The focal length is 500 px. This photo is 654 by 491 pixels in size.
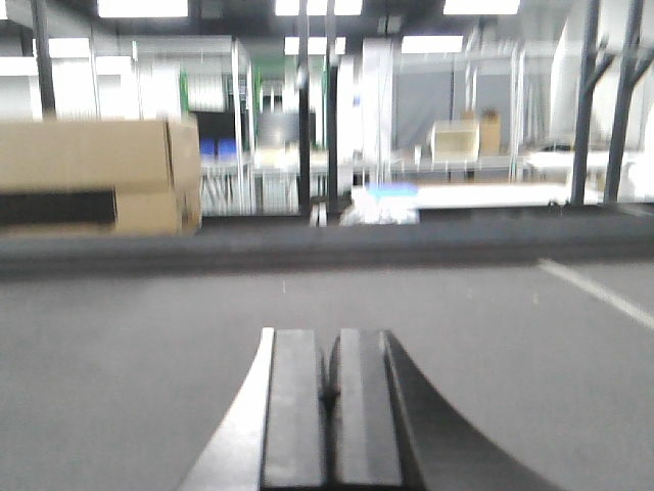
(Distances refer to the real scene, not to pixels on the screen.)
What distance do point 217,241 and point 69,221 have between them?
286mm

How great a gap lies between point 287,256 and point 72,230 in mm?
415

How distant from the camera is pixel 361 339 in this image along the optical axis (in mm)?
107

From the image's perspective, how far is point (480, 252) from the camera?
98.2 cm

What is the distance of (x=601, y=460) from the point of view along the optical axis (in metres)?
0.388

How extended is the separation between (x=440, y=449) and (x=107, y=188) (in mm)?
985

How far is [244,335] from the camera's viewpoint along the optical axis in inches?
26.07

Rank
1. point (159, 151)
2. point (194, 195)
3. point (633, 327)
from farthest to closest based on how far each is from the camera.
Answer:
point (194, 195) > point (159, 151) > point (633, 327)

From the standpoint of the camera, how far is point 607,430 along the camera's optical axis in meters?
0.424

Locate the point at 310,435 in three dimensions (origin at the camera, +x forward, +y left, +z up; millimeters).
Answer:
(82, 3, -33)

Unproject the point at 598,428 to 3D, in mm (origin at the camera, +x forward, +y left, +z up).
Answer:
(428, -229, -166)

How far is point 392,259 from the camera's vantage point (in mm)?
987

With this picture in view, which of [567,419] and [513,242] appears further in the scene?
[513,242]

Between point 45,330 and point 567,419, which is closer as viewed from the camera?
point 567,419

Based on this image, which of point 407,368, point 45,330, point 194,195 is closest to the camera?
point 407,368

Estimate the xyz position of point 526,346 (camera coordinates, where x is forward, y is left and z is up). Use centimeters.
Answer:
(58.9, -23.3, -13.4)

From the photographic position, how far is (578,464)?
0.384 meters

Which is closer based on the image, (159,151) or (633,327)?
(633,327)

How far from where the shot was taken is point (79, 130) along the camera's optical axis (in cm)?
92.8

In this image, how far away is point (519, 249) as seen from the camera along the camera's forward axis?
0.959 meters

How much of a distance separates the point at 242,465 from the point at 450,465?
1.20 inches

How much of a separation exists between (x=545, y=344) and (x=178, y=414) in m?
0.413
